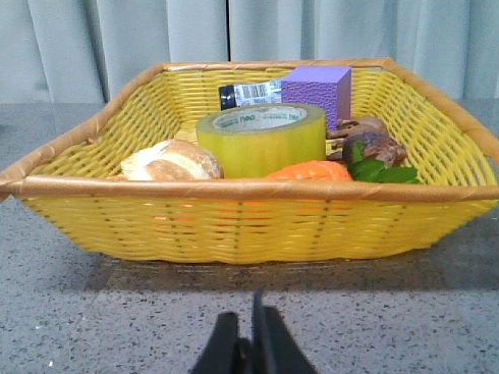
Would the bread roll at <170, 162> be in the half of this photo touching the neighbouring image if the neighbour went on the right?
no
After the wrist spins the camera half a turn around its viewing axis, where would the bread roll at <170, 162> be relative to the purple block at <315, 86>: left or right?
right
Would the bread roll at <170, 162> need a longer hook than the purple block at <315, 86> to pull it in to the camera?
no
